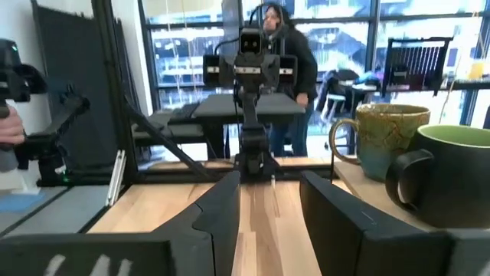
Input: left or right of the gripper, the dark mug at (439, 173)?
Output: right
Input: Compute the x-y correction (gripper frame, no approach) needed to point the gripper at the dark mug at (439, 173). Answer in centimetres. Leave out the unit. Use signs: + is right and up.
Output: (18.9, -7.0)
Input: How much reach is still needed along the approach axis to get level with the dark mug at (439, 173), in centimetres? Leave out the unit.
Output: 13.3
